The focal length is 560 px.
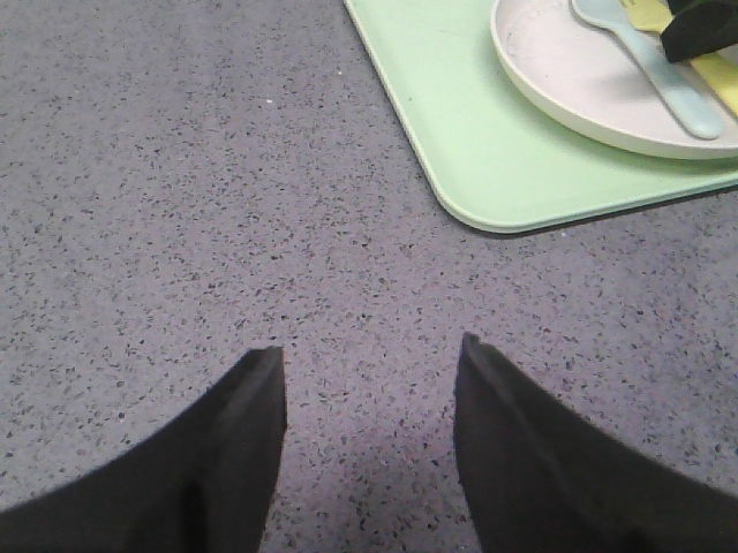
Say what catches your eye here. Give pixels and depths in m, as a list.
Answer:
- plate [554, 69]: 0.362 m

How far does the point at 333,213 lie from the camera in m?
0.290

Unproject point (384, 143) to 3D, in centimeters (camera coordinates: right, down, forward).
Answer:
(0.8, -6.2, 32.4)

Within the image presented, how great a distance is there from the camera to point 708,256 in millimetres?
282

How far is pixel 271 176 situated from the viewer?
0.999 feet

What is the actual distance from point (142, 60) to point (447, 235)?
9.08 inches

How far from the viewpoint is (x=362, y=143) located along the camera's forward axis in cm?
32.3

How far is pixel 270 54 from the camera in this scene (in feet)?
1.218

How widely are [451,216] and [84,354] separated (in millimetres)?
181

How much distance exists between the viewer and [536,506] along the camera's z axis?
77 millimetres

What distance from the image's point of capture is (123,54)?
1.200 feet

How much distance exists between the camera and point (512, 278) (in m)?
0.270

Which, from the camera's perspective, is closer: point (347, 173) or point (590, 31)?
point (347, 173)

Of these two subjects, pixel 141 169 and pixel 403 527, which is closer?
pixel 403 527

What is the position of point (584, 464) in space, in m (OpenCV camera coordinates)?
(0.027, 0.027, 0.072)

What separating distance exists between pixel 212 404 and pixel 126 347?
0.170m

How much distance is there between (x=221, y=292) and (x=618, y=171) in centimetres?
22.0
